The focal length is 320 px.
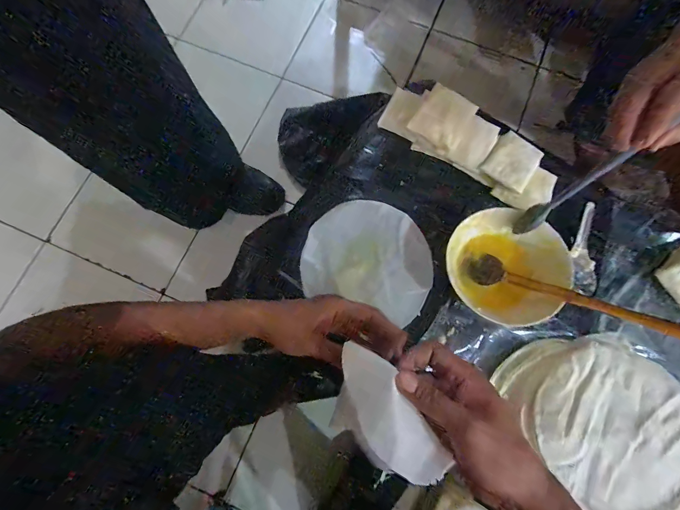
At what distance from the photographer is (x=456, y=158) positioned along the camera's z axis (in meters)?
0.47

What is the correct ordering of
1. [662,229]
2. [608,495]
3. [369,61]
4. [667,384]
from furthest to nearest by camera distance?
[369,61] → [662,229] → [667,384] → [608,495]

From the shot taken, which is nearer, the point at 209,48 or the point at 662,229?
the point at 662,229

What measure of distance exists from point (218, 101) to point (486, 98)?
0.74m

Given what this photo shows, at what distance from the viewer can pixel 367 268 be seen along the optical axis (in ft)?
1.48

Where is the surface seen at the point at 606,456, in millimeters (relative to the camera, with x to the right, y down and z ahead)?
(311, 235, 369)

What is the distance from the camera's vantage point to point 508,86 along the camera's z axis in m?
0.81

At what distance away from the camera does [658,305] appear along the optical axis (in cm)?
44.1

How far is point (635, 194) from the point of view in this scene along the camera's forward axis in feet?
1.49

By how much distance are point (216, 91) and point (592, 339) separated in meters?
1.02

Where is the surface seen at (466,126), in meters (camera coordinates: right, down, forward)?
(0.180, -0.182, 0.451)

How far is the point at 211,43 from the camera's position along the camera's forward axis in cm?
85.4

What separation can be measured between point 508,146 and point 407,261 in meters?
0.22

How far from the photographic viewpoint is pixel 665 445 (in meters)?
0.38

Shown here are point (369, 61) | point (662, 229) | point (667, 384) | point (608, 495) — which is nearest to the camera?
point (608, 495)

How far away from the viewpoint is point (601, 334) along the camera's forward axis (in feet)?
1.42

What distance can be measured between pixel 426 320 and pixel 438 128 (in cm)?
27.0

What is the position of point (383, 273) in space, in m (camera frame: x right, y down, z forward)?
(0.064, 0.027, 0.462)

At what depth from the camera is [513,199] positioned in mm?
477

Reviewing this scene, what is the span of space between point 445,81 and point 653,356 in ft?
2.41

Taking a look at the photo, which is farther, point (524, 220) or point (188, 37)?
point (188, 37)

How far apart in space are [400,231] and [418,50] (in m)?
0.62
